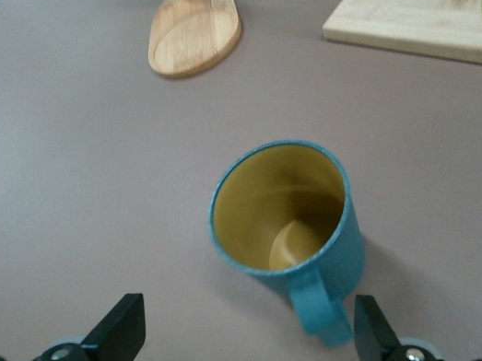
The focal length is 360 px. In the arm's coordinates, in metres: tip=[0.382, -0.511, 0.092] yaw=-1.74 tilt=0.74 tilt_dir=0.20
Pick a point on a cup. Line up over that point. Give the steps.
Cup: pixel (282, 210)
Spot straight below the gripper: (304, 347)
Gap right in the image: about -0.002 m
Gap up in the image: about 0.090 m
Image right, in the arm's axes = (cos(yaw), sin(yaw)) = (cos(-1.74), sin(-1.74)) = (-0.168, -0.986)
Image up, in the arm's axes = (-sin(yaw), cos(yaw)) = (0.986, -0.168)
Move = gap right * image right + gap up * image up = -0.002 * (-0.168, -0.986) + 0.090 * (0.986, -0.168) = (0.089, -0.013) m
Target = tip + move = (0.382, -0.511) + (0.089, -0.013) = (0.471, -0.524) m
Length of the move = sqrt(0.089^2 + (-0.013)^2) = 0.090 m
Lined up to begin with (within 0.02 m)? 0.090 >= 0.02, so no
